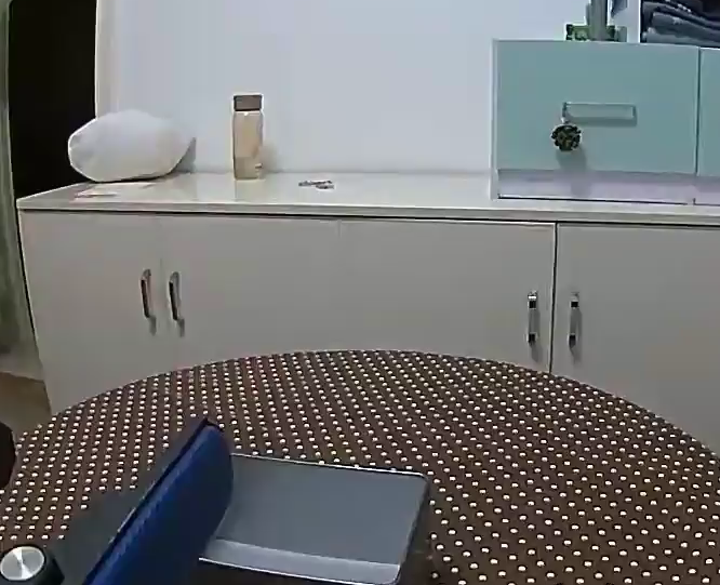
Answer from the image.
**Which is farther out, the surface at 573,251 or the surface at 458,426?**
the surface at 573,251

**In this picture, how far from the camera is the surface at 260,563?**
about 27.2 centimetres

**What depth would a depth sensor at the camera report for the surface at 21,486?**
about 43.7 centimetres

**At what distance from the camera does the surface at 641,386 appear?**
about 109.6 centimetres

